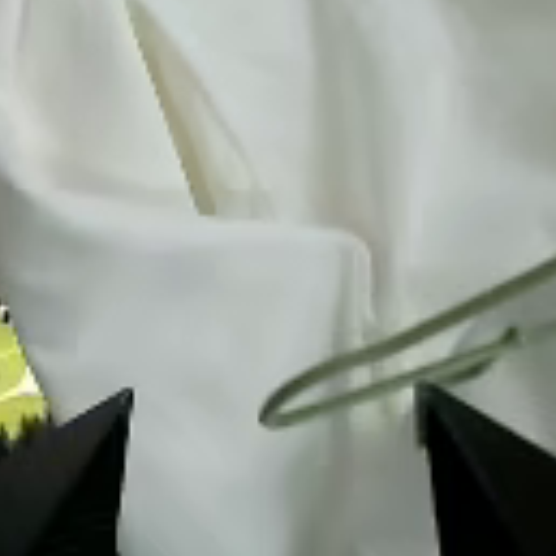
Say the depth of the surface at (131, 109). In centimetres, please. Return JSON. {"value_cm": 35.0}
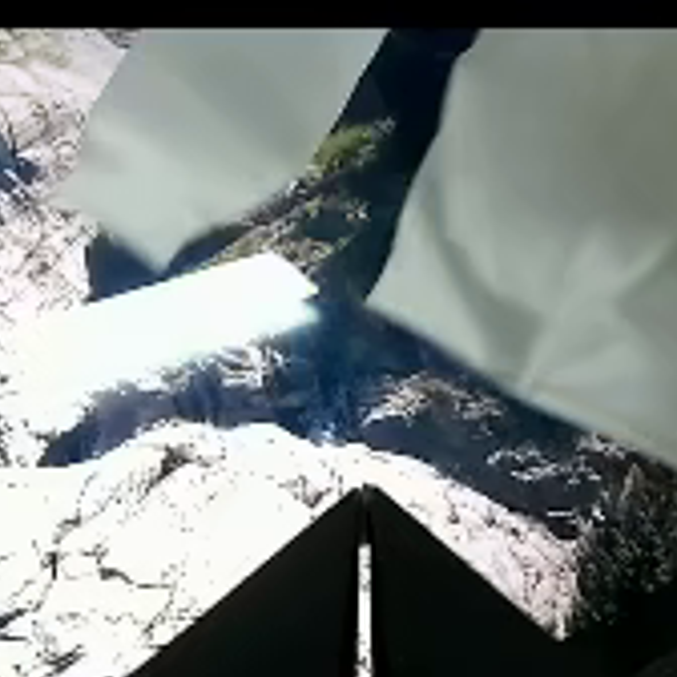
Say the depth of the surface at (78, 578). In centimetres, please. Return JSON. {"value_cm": 48.8}
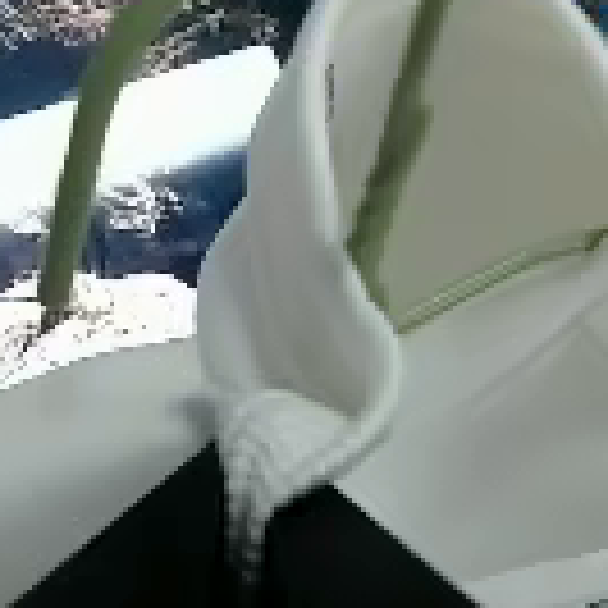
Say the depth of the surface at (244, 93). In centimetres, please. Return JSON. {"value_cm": 60.3}
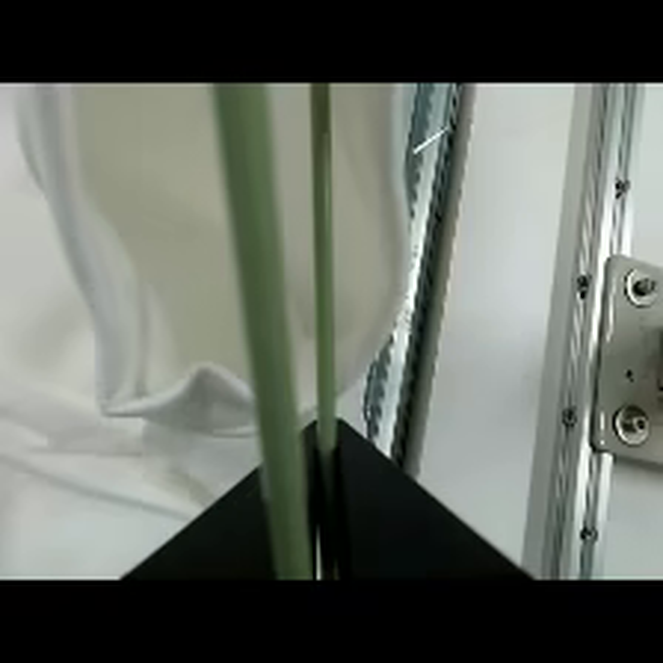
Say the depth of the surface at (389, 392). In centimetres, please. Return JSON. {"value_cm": 32.5}
